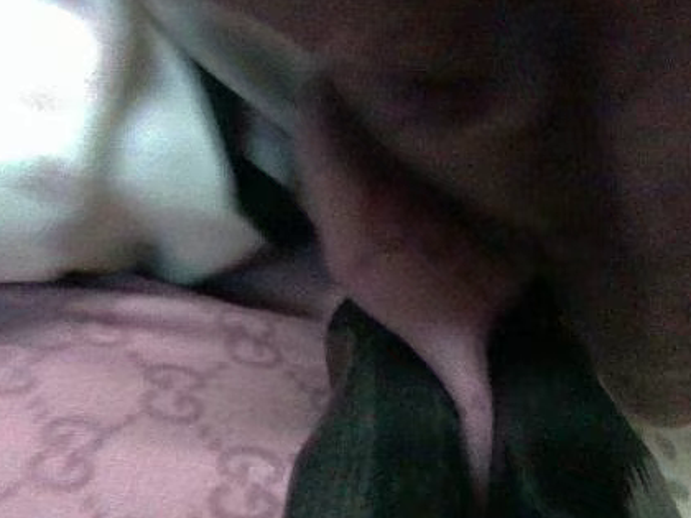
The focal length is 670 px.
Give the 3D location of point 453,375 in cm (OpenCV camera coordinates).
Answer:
(1.0, 1.1, 6.3)

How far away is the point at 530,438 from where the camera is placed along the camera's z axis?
2.29 inches

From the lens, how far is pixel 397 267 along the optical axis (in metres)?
0.067

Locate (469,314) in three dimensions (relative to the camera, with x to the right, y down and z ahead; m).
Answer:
(0.012, 0.005, 0.065)

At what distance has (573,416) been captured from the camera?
5.9 cm

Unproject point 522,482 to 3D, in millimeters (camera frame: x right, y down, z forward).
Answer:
(15, 19, 56)

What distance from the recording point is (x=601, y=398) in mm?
61

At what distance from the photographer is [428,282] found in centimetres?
6.6

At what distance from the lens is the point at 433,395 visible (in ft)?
0.203

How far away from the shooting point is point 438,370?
6.3cm

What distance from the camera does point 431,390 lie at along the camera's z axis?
6.2 centimetres

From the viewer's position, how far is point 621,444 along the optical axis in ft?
0.188
